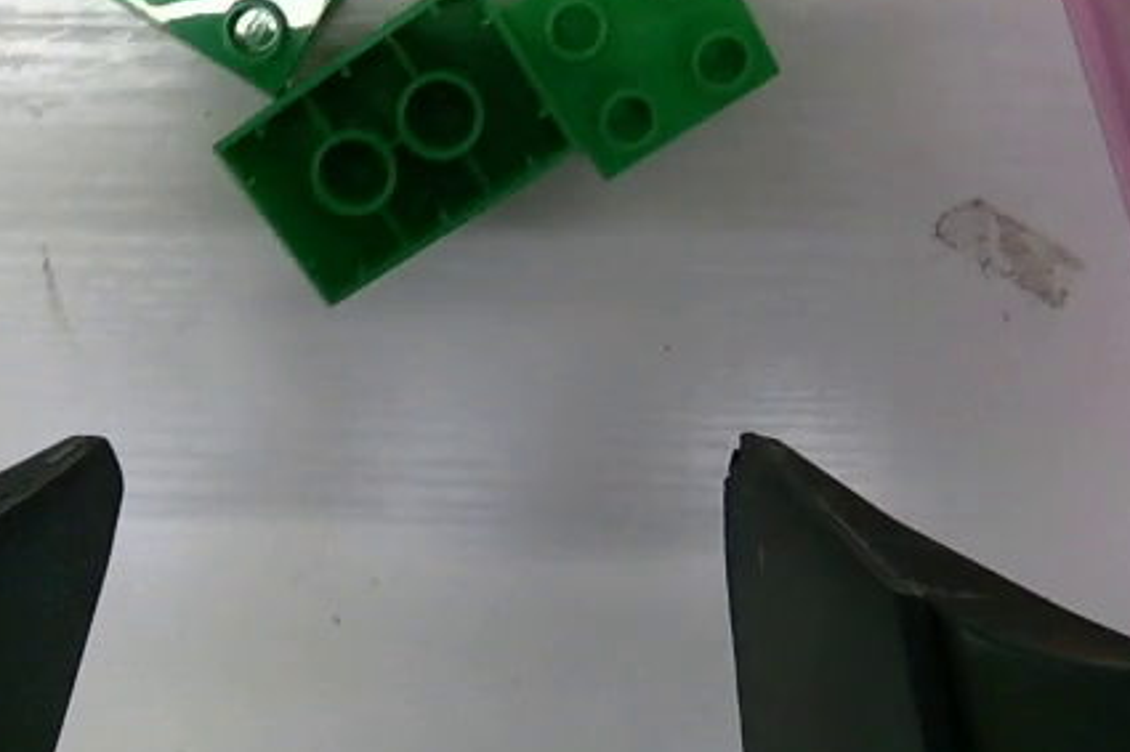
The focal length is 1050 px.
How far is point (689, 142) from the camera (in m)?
0.181
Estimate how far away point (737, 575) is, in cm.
13.6
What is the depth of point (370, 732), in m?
0.229
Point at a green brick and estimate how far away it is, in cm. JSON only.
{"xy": [642, 38], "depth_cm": 15.8}
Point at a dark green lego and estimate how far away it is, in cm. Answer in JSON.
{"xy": [429, 123], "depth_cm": 16.3}
